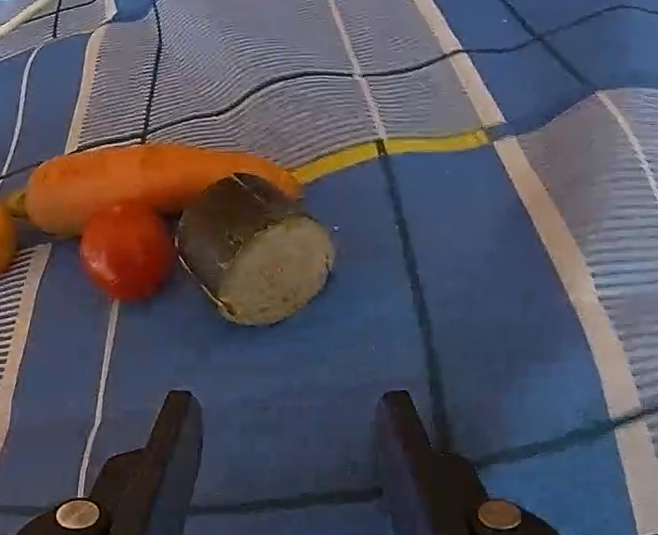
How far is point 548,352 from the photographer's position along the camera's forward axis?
0.422 ft

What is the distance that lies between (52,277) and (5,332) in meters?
0.027

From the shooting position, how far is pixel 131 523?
0.244 feet

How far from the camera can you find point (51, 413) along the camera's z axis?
5.89 inches

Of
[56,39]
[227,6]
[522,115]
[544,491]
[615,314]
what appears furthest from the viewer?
[56,39]

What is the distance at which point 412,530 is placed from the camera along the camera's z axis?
84mm

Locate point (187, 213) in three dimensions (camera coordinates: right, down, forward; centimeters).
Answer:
(-3.8, -1.4, 14.8)

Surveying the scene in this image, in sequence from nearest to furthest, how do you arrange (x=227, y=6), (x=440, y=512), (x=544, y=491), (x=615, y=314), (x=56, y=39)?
(x=440, y=512), (x=544, y=491), (x=615, y=314), (x=227, y=6), (x=56, y=39)

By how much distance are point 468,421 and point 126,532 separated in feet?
0.258

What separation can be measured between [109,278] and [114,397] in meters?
0.036

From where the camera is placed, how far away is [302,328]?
0.153 metres

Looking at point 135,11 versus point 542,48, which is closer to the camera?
point 542,48

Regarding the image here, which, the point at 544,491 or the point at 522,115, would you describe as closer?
the point at 544,491

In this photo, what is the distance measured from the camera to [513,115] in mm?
184

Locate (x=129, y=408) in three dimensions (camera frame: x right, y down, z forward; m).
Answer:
(-0.054, 0.039, 0.147)

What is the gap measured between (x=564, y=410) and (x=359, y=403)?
49mm

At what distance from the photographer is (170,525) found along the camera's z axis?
0.085m

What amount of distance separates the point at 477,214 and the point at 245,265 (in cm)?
7.1

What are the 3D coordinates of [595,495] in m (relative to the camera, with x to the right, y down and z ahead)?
(0.057, 0.048, 0.105)

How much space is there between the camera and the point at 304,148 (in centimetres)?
19.6

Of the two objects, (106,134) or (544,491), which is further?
(106,134)

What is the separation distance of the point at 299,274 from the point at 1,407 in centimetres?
10.4

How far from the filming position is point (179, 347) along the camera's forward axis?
0.156 metres
